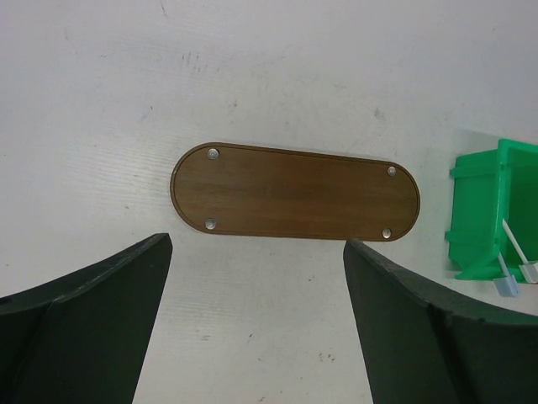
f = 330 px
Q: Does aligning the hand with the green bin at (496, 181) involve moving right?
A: Yes.
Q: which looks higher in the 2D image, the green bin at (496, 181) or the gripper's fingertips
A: The green bin at (496, 181).
